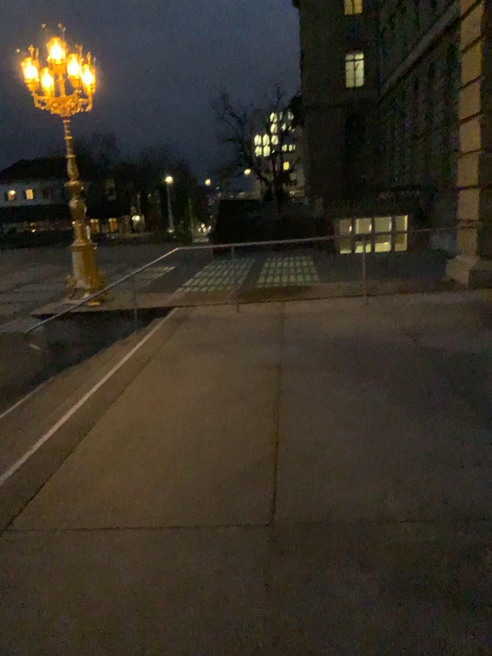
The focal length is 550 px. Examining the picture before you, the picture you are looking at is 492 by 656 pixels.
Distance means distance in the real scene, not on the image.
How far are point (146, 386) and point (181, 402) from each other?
595mm

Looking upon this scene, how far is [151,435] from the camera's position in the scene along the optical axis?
12.6ft

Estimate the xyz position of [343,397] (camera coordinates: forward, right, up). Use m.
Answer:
(4.32, 0.78, -0.60)

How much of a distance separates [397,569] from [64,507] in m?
1.77

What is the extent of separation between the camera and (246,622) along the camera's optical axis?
2.07m

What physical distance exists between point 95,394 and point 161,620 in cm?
307

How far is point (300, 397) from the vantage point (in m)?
4.38

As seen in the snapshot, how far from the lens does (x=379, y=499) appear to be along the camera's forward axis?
9.29ft

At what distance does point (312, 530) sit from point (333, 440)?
3.32 feet

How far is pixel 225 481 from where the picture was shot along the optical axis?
10.3 feet

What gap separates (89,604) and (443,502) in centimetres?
173

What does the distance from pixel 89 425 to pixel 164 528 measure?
1.62 m

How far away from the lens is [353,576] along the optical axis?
7.43 ft

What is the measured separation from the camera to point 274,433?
3758 mm

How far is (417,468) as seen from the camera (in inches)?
122

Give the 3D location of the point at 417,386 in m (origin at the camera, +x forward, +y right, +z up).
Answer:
(4.39, 1.39, -0.53)

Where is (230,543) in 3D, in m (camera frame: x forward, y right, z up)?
(2.56, -0.07, -1.04)

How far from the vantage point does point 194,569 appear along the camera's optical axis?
7.86 feet
